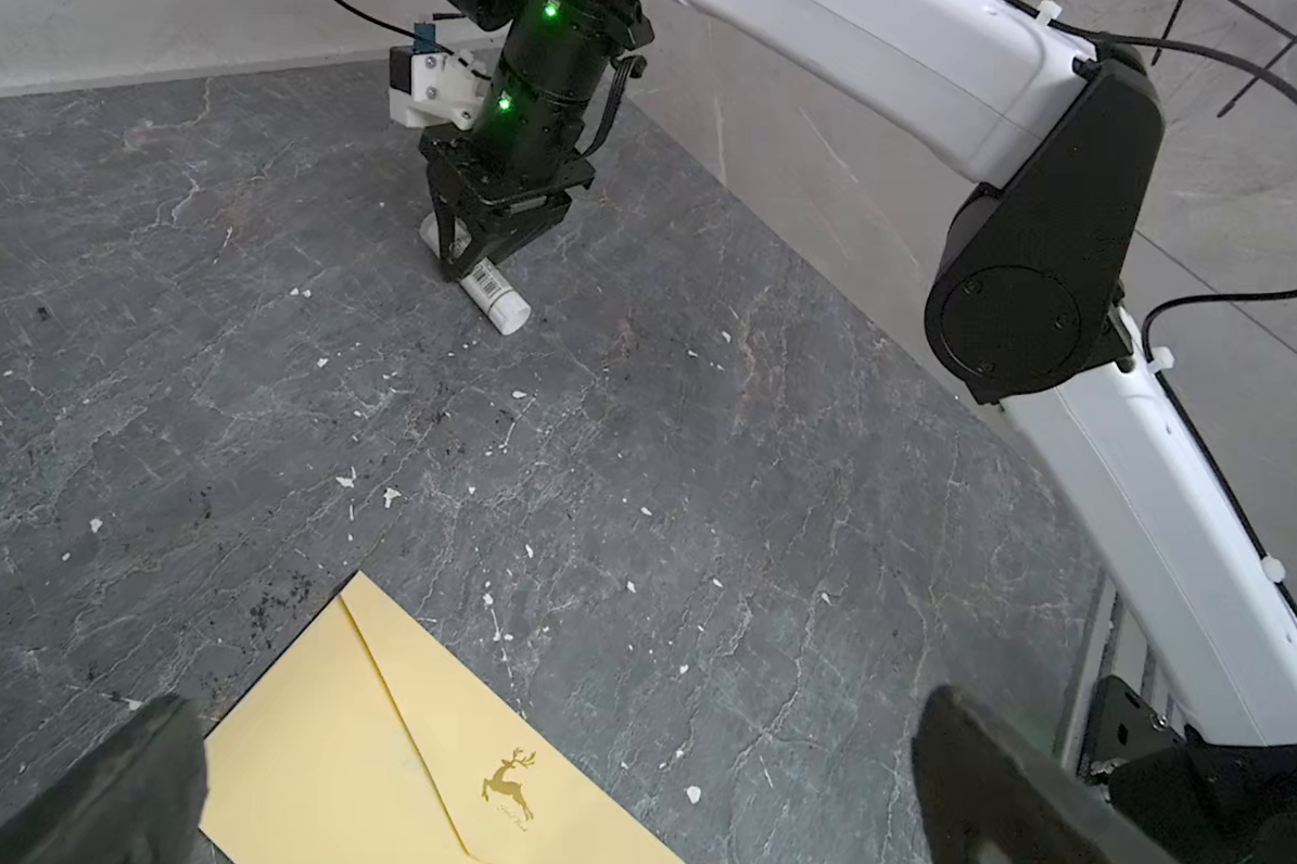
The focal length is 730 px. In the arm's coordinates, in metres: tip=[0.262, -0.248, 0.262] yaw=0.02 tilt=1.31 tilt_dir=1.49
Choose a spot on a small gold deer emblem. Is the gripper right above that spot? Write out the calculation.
Small gold deer emblem: pixel (522, 759)
Going straight down, the gripper lands: below the image
Error right in the image ≈ 0.073 m
Error up in the image ≈ 0.085 m
Image right, in the arm's axes = (cos(yaw), sin(yaw)) = (cos(0.02), sin(0.02)) = (1.000, 0.020)
Image up, in the arm's axes = (-sin(yaw), cos(yaw)) = (-0.020, 1.000)
Move = error right * image right + error up * image up = 0.073 * (1.000, 0.020) + 0.085 * (-0.020, 1.000) = (0.071, 0.086) m
New position = tip + move = (0.262, -0.248) + (0.071, 0.086) = (0.333, -0.162) m
Length of the move = sqrt(0.071^2 + 0.086^2) = 0.112 m
Lined up (within 0.02 m)? 0.112 >= 0.02, so no
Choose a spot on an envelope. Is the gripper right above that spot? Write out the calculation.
Envelope: pixel (449, 859)
Going straight down, the gripper lands: below the image
Error right in the image ≈ 0.043 m
Error up in the image ≈ 0.047 m
Image right, in the arm's axes = (cos(yaw), sin(yaw)) = (cos(0.02), sin(0.02)) = (1.000, 0.020)
Image up, in the arm's axes = (-sin(yaw), cos(yaw)) = (-0.020, 1.000)
Move = error right * image right + error up * image up = 0.043 * (1.000, 0.020) + 0.047 * (-0.020, 1.000) = (0.042, 0.048) m
New position = tip + move = (0.262, -0.248) + (0.042, 0.048) = (0.304, -0.200) m
Length of the move = sqrt(0.042^2 + 0.048^2) = 0.064 m
Lined up (within 0.02 m)? 0.064 >= 0.02, so no
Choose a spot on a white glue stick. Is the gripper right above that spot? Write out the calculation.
White glue stick: pixel (493, 293)
Going straight down, the gripper lands: below the image
Error right in the image ≈ 0.038 m
Error up in the image ≈ 0.354 m
Image right, in the arm's axes = (cos(yaw), sin(yaw)) = (cos(0.02), sin(0.02)) = (1.000, 0.020)
Image up, in the arm's axes = (-sin(yaw), cos(yaw)) = (-0.020, 1.000)
Move = error right * image right + error up * image up = 0.038 * (1.000, 0.020) + 0.354 * (-0.020, 1.000) = (0.031, 0.355) m
New position = tip + move = (0.262, -0.248) + (0.031, 0.355) = (0.293, 0.107) m
Length of the move = sqrt(0.031^2 + 0.355^2) = 0.356 m
Lined up (within 0.02 m)? 0.356 >= 0.02, so no
